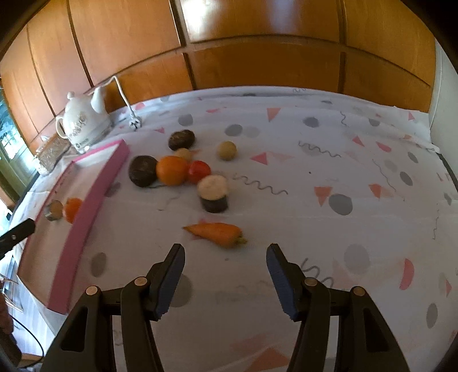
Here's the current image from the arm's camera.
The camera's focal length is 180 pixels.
In this image, the depth of the patterned cloth is roughly 185mm.
The width across the carrot works out to 19mm.
The distance separating the pink-rimmed tray at (94, 197) and the patterned cloth at (343, 177) is roughly 333mm.
Between the carrot and the red tomato, the greater distance from the camera belongs to the red tomato.
